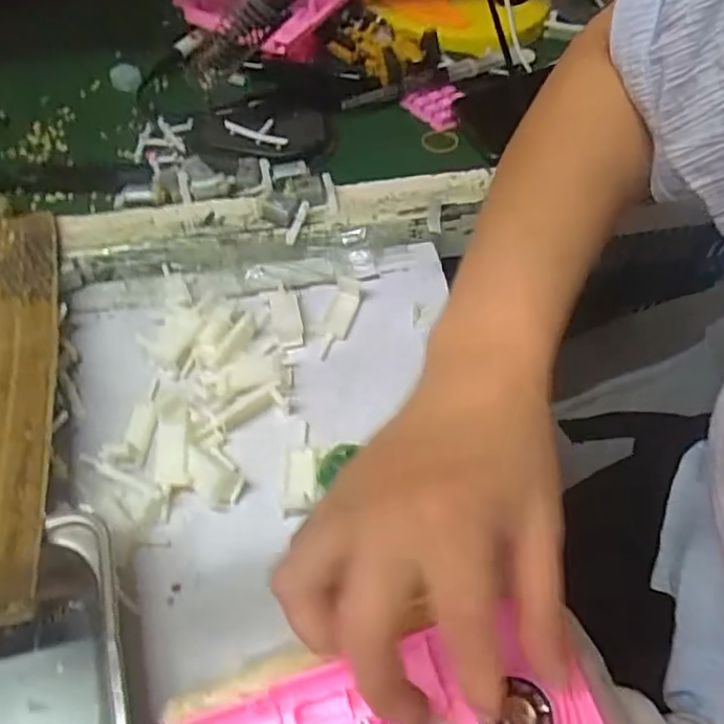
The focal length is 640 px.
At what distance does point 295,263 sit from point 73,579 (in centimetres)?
24.3

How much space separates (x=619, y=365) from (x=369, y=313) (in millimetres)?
631

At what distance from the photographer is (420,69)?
22.08 inches

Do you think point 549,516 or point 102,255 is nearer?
point 549,516

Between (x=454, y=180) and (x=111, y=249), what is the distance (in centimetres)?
25.1

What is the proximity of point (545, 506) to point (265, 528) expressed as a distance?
166mm

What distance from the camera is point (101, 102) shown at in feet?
1.945

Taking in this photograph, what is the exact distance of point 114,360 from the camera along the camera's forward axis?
42.6cm

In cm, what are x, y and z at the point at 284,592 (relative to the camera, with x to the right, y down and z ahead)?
(-2.7, 8.2, 22.7)

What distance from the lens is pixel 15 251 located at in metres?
0.426

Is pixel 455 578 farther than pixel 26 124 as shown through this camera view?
No

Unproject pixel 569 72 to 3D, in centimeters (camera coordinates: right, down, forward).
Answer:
(11.1, -15.5, 34.0)

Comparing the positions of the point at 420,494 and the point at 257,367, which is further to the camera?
the point at 257,367

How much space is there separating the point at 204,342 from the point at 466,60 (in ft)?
1.209

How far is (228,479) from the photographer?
34.6 cm

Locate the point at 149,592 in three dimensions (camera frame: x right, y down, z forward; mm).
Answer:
(-106, 115, 320)

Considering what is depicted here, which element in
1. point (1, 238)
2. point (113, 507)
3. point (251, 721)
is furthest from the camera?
point (1, 238)

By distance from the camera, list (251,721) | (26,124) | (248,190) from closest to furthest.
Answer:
1. (251,721)
2. (248,190)
3. (26,124)

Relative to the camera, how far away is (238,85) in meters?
0.589

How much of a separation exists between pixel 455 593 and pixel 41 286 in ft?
1.087

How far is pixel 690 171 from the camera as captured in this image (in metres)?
0.286

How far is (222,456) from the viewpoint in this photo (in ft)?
1.179

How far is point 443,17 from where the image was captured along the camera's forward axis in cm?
60.4
